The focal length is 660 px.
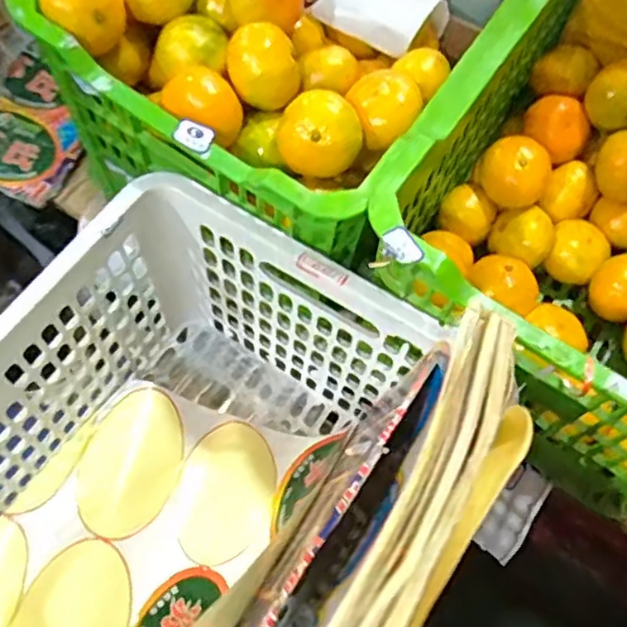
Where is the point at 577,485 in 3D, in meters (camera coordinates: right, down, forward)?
(0.240, 0.157, 0.599)

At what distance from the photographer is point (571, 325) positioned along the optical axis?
0.584 meters

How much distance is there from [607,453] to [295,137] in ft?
1.119

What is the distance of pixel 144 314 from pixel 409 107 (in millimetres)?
312

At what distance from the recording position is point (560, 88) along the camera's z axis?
2.031 feet

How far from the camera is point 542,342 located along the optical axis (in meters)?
0.419

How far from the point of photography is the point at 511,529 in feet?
1.964

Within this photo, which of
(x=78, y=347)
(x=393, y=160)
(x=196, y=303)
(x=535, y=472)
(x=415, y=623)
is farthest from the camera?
(x=196, y=303)

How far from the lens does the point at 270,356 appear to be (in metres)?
0.697

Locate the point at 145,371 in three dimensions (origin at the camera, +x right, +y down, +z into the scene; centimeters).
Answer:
(-18.1, 6.3, 71.4)

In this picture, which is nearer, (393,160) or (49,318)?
(393,160)

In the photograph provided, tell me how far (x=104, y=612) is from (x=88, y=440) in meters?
0.155

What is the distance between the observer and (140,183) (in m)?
0.510

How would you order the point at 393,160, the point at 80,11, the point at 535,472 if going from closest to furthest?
the point at 393,160, the point at 80,11, the point at 535,472

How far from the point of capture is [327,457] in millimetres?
646

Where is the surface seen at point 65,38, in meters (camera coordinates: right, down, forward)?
(-0.177, -0.197, 0.472)

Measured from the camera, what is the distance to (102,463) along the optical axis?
617 millimetres

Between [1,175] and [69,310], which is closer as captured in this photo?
[69,310]

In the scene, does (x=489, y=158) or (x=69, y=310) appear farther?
(x=489, y=158)

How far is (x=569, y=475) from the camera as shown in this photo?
0.593 meters

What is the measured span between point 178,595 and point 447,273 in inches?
14.50

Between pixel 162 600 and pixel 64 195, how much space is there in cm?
42.0
